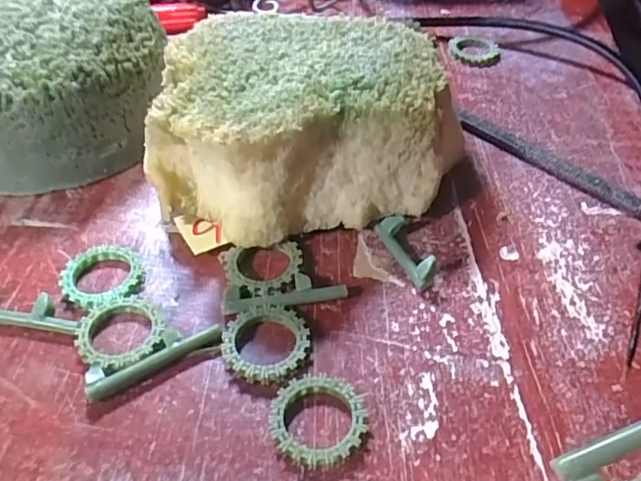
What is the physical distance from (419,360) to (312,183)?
0.225ft

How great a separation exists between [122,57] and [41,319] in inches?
4.13

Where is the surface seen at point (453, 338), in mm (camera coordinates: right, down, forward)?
(42, 31, 173)

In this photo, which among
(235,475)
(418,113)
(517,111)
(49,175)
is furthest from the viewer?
(517,111)

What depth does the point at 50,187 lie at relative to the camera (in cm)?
22.2

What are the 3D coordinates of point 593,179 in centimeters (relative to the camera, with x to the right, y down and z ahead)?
(10.9, -2.4, 21.9)

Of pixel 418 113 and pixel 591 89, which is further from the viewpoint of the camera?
pixel 591 89

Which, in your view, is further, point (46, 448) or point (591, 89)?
point (591, 89)

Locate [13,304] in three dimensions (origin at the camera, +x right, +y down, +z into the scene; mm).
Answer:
(-100, 21, 186)

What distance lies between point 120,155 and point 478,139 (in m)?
0.150

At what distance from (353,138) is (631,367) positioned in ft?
0.371

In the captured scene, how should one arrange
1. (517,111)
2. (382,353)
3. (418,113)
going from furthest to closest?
(517,111), (418,113), (382,353)

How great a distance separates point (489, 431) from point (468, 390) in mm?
13

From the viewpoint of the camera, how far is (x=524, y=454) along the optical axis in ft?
0.478

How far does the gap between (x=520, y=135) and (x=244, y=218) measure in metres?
0.133

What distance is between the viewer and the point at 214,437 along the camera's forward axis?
0.498 ft

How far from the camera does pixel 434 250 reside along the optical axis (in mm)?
199

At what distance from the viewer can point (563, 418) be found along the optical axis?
0.152 m

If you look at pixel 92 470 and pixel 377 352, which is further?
pixel 377 352

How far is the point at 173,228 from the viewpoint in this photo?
0.692 feet

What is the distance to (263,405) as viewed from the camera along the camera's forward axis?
0.158m

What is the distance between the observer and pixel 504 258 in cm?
19.6

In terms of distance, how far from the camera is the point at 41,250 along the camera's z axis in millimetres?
202
